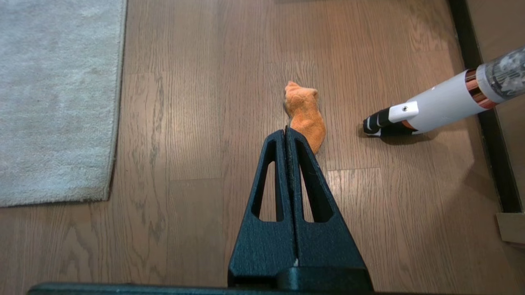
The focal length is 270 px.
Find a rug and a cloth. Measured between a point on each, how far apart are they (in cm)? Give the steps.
Rug: at (53, 94), depth ≈ 70.4 cm
Cloth: at (304, 112), depth ≈ 61.6 cm
Difference in the image plane ≈ 65.9 cm
Depth difference = 70.4 - 61.6 = 8.8 cm
Distance = sqrt(difference in the image plane^2 + depth difference^2) = sqrt(65.9^2 + 8.8^2) = 66.5 cm
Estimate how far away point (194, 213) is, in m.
0.619
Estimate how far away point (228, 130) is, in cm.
66.4
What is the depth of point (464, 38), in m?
0.673
